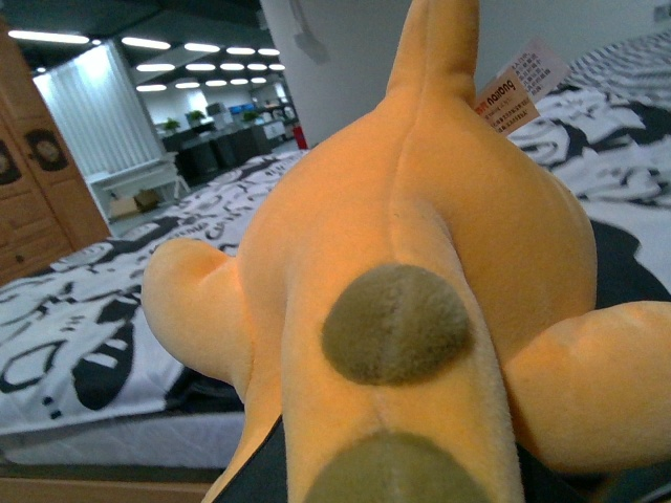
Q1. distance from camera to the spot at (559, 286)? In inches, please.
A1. about 4.3 in

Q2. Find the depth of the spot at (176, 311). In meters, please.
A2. about 0.149 m

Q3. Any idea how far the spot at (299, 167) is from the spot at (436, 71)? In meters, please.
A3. about 0.059 m

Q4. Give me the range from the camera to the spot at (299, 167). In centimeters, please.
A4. about 13.1 cm

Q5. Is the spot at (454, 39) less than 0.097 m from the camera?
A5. no

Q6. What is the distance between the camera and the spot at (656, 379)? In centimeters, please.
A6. about 9.2 cm

